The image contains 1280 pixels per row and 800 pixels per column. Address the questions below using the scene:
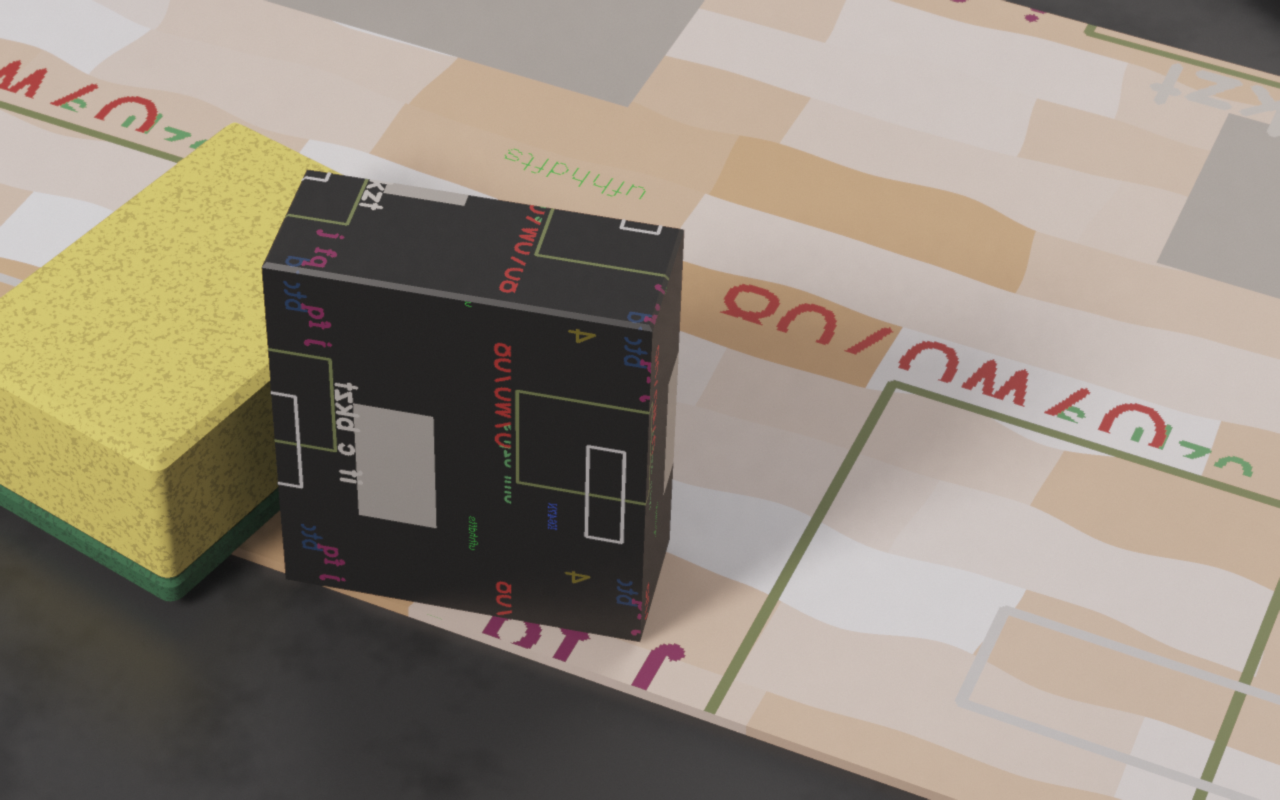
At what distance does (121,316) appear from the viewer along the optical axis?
24.36 inches

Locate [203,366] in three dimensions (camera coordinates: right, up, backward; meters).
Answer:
(-0.087, 0.007, -0.609)

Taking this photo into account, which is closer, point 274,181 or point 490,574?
point 490,574

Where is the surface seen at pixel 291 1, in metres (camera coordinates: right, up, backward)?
(-0.087, 0.099, -0.764)

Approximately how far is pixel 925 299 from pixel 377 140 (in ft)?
0.45

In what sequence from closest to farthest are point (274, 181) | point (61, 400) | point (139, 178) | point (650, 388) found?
point (650, 388) → point (61, 400) → point (274, 181) → point (139, 178)

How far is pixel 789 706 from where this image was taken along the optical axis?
1.973ft

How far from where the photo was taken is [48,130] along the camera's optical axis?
2.377 ft

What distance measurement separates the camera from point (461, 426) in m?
0.58

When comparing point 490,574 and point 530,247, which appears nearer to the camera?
point 530,247

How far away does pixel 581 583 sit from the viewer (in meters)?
0.60

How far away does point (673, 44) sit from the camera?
0.76 m

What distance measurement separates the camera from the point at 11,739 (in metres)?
0.59

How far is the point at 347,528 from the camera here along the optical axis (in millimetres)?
607

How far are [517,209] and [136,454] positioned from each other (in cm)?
8.9

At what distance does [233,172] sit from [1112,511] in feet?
0.65

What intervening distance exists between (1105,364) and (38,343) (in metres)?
0.23
